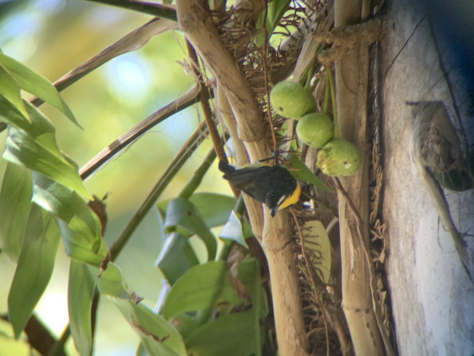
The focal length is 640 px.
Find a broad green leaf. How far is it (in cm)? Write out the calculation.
Location: (32, 266)
Edge pixels: (15, 336), (46, 213)
Apparent size = sqrt((46 - 15)**2 + (336 - 213)**2) = 127 px
Actual size ~ 18.6 cm
Depth = focal length * actual size / apparent size = 640 * 18.6 / 127 = 93.7 cm
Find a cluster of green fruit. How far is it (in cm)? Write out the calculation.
Location: (315, 128)
Edge pixels: (277, 84), (353, 173)
Apparent size = sqrt((353 - 277)**2 + (173 - 84)**2) = 117 px
Actual size ~ 14.2 cm
Depth = focal length * actual size / apparent size = 640 * 14.2 / 117 = 77.7 cm
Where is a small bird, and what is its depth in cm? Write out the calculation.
Location: (264, 183)
Edge pixels: (219, 166), (298, 197)
Apparent size = sqrt((298 - 219)**2 + (197 - 166)**2) = 85 px
Actual size ~ 10.6 cm
Depth = focal length * actual size / apparent size = 640 * 10.6 / 85 = 79.8 cm
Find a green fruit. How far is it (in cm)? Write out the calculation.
Location: (339, 158)
Edge pixels: (317, 159), (360, 157)
Apparent size = sqrt((360 - 317)**2 + (159 - 157)**2) = 43 px
Actual size ~ 5.1 cm
Depth = focal length * actual size / apparent size = 640 * 5.1 / 43 = 75.9 cm
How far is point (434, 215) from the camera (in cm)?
71.6
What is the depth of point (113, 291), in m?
0.908
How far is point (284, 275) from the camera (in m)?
0.895
